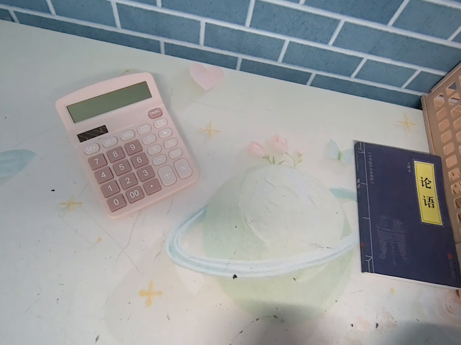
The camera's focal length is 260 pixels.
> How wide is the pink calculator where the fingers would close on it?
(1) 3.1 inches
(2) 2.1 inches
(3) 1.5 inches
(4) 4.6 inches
4
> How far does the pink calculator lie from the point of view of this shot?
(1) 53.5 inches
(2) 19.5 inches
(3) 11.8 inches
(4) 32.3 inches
3
